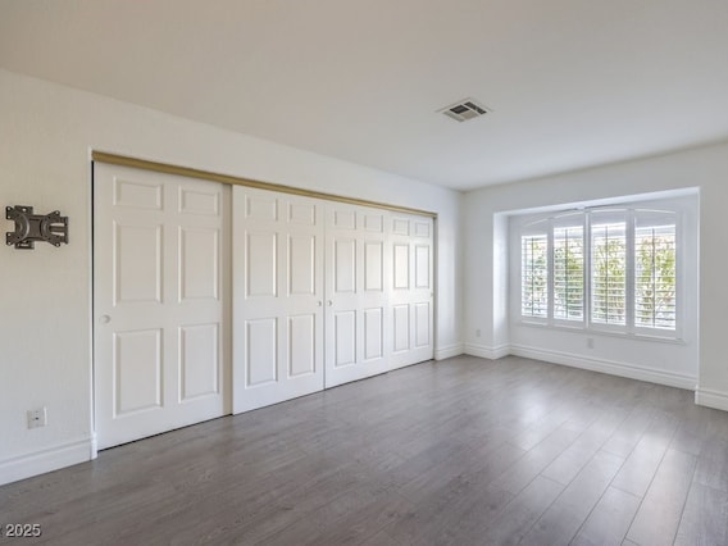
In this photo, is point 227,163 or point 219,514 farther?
point 227,163

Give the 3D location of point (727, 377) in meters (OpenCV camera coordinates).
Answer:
(3.56, 1.02, 3.27)

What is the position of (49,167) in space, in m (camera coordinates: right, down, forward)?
(-2.11, -0.71, 2.44)

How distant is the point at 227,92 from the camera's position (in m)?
2.55

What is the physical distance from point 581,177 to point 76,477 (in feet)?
18.4

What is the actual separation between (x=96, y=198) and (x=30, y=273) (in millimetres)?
666

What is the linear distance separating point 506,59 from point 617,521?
2.68 m

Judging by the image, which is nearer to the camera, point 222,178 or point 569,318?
point 222,178

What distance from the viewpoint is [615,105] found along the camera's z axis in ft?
8.44

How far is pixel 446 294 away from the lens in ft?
17.6

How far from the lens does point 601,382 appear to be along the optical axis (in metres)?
4.12

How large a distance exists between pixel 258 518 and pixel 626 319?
4720mm

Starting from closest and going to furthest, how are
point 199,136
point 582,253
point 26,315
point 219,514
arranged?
1. point 219,514
2. point 26,315
3. point 199,136
4. point 582,253

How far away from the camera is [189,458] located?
257 centimetres

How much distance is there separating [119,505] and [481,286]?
476 cm

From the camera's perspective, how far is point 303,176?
368cm

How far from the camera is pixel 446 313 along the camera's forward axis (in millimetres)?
5360

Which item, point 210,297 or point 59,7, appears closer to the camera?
point 59,7

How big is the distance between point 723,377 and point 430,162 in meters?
3.69

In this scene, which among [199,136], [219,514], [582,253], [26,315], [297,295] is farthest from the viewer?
[582,253]

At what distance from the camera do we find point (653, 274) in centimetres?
415

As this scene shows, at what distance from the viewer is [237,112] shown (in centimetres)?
285

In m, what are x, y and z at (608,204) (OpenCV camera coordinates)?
(3.20, -0.90, 4.44)
